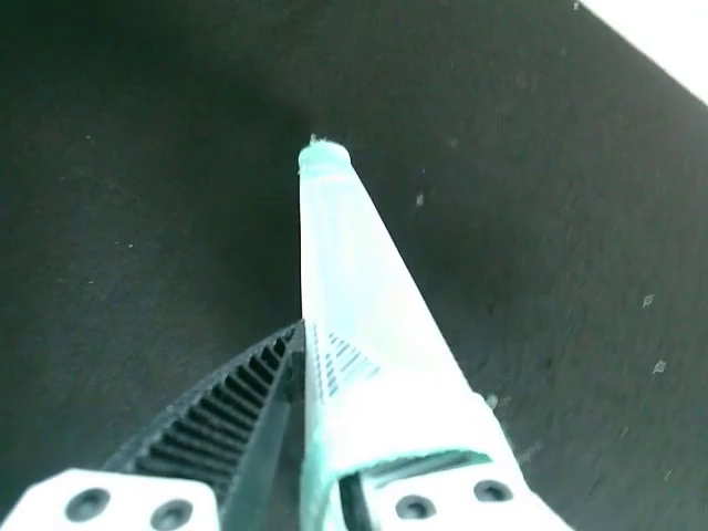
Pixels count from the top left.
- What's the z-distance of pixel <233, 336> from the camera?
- 27.9 cm
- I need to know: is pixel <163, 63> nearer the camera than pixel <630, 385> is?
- yep
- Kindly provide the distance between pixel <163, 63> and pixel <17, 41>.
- 7.2 cm
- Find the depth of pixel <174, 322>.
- 27.3 cm
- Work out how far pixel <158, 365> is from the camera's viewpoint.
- 27.0 cm
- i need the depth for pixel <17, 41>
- 25.8 cm
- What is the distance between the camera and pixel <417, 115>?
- 30.5 cm
